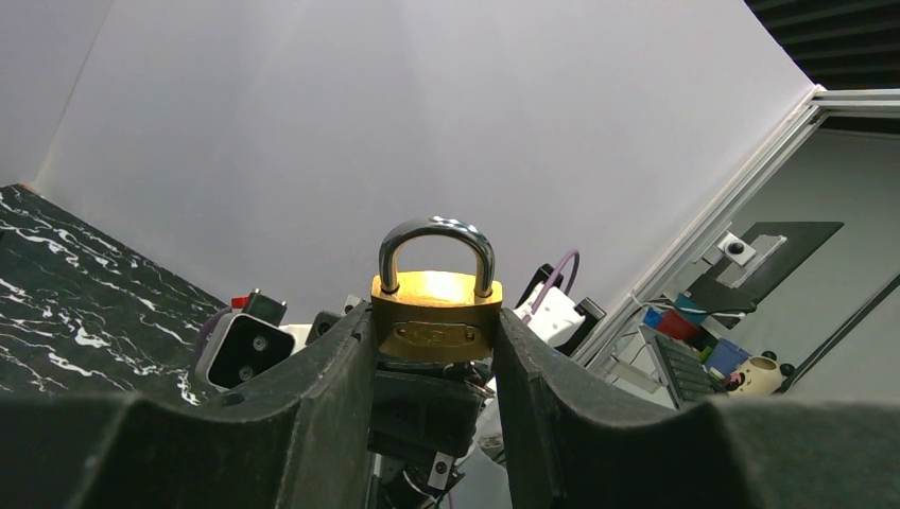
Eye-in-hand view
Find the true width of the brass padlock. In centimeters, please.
3.7 cm
